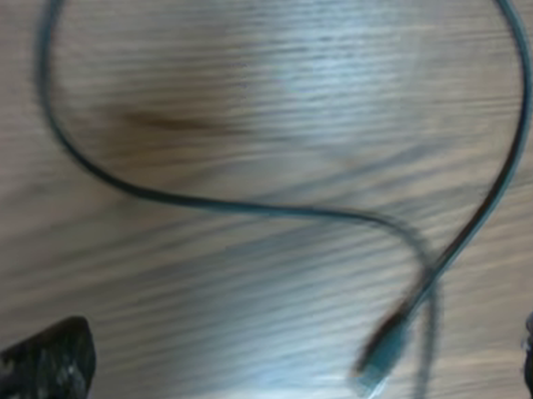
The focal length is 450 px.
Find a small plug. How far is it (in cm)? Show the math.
Pixel: (381, 355)
Opposite edges: (358, 395), (404, 315)
Size in the image = sqrt((404 - 358)^2 + (395 - 315)^2) = 92 px
True size: about 5.3 cm
Depth = focal length * true size / size in the image = 450 * 5.3 / 92 = 25.9 cm
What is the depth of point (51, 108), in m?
0.194
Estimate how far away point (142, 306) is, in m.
0.219
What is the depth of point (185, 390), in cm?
23.1
